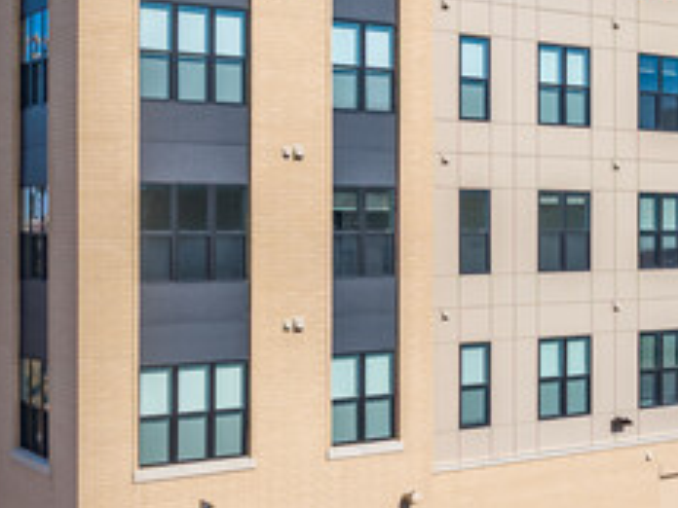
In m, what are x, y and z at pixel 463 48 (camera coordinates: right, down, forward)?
(2.51, -4.18, 24.27)

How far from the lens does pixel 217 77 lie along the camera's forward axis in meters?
21.5

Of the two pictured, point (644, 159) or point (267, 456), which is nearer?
point (267, 456)

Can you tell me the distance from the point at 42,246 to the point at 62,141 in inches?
87.8

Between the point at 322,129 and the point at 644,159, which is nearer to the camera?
the point at 322,129

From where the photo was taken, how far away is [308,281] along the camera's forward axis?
22.3 meters

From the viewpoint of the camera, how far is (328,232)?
2241 centimetres

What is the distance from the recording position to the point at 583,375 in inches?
1020

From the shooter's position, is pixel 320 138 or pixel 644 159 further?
pixel 644 159

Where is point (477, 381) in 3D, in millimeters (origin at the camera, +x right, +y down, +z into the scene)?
(2845, 2587, 24720)

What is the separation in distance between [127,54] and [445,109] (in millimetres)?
6525

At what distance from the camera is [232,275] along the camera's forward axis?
2183cm

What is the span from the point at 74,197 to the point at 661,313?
1325 cm

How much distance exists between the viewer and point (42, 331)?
22717 mm

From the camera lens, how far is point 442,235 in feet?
79.5

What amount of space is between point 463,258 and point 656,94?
6.25 m

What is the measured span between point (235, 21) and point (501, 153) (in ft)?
20.9

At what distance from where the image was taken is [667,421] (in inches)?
1062

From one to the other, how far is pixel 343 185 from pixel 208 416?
15.6ft

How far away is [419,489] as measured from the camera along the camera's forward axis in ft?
76.3

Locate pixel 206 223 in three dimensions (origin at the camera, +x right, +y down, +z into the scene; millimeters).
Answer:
(-2245, -555, 21597)
